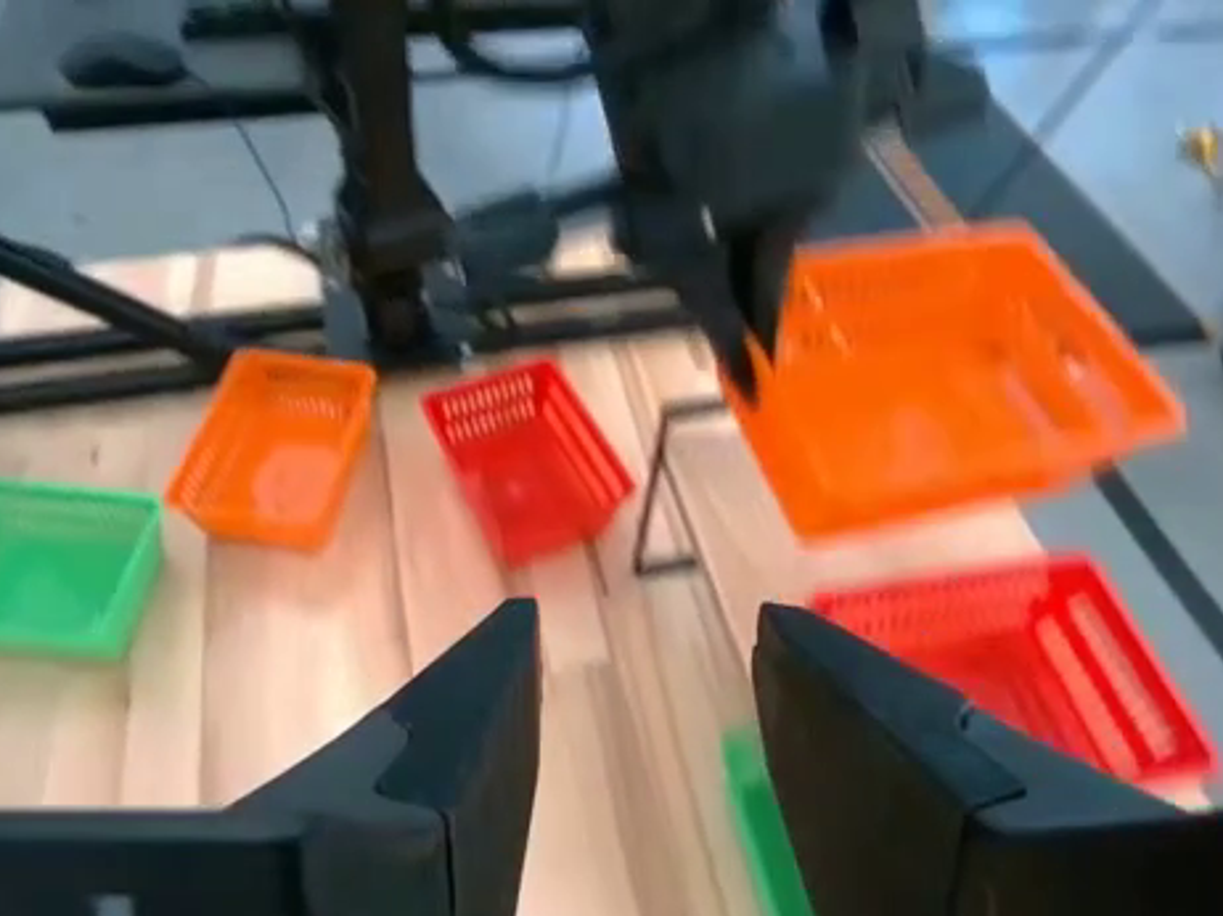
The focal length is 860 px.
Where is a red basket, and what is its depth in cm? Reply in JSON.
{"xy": [538, 467], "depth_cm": 69.2}
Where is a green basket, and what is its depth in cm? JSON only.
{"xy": [19, 578], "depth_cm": 61.3}
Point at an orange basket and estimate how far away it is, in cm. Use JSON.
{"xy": [260, 477], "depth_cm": 67.4}
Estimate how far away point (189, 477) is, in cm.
61.8
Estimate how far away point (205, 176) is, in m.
2.174
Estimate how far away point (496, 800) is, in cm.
7.3
